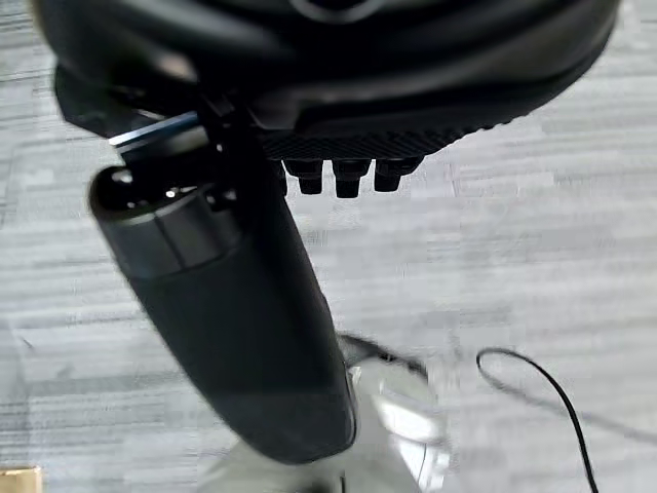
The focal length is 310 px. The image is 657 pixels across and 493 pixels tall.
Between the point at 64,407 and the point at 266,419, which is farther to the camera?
the point at 64,407

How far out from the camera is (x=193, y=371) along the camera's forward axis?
65 mm

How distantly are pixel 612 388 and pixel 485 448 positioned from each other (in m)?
0.272

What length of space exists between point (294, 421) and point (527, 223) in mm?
717

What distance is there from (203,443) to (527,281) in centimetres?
70.8

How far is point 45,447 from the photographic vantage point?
592 mm

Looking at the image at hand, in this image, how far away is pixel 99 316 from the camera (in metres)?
0.635

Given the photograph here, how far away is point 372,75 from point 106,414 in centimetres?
78.2

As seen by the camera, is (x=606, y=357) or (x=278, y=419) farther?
(x=606, y=357)

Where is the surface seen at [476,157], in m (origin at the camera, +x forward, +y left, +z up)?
(0.672, -0.323, 0.216)

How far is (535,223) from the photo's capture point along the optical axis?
64.4 centimetres

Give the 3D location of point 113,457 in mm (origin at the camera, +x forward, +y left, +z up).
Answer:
(588, 410, -383)

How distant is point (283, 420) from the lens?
76 mm

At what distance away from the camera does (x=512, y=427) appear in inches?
22.71

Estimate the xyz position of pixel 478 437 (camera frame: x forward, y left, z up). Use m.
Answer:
(0.575, -0.280, -0.334)

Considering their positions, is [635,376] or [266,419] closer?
[266,419]

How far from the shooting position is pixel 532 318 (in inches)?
24.03

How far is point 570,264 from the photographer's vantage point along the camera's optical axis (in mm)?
625

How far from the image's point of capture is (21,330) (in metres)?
0.633

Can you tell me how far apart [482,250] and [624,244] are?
28.7 centimetres

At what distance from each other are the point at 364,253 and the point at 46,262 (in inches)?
26.76
